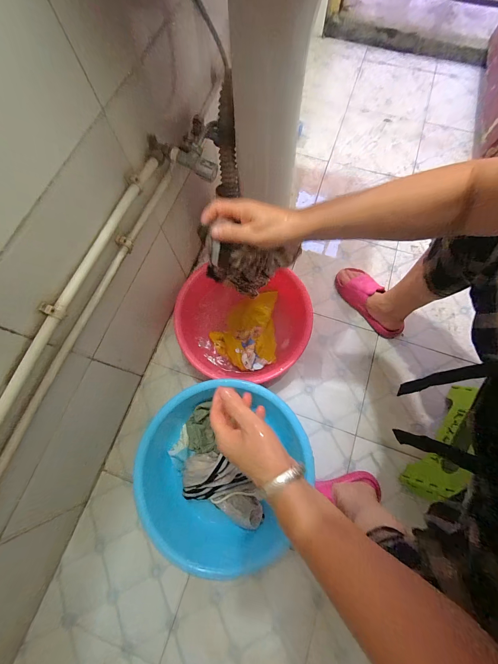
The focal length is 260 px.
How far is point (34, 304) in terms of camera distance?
37.1cm

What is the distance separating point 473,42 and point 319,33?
0.62 m

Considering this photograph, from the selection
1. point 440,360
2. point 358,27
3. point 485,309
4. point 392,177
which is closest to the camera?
point 485,309

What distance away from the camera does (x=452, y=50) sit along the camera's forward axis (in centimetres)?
109.2

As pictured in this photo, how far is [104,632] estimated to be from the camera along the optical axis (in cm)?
59.7

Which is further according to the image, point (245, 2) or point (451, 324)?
point (451, 324)

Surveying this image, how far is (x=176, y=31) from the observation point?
0.50 m

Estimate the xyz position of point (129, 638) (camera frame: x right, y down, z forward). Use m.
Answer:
(-0.265, 0.683, 0.588)

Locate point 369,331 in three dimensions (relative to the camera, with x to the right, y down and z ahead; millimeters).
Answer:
(355, -1, 778)

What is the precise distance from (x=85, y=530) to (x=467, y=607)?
2.410ft

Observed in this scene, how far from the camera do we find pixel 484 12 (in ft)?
3.39

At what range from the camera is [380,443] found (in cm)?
68.7

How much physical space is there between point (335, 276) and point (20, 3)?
782 mm

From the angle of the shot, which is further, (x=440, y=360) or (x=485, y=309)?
(x=440, y=360)

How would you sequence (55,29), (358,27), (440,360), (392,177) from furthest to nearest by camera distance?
(358,27) → (392,177) → (440,360) → (55,29)

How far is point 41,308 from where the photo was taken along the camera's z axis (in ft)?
1.24

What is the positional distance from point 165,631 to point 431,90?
191.8 cm

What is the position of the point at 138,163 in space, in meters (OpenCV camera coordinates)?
(-0.192, -0.293, 0.459)

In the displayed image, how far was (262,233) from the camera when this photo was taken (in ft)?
1.11

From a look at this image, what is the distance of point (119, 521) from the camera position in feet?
2.14

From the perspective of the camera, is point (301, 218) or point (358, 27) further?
point (358, 27)

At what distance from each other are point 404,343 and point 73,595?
3.398 feet

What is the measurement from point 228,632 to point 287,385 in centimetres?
57.3
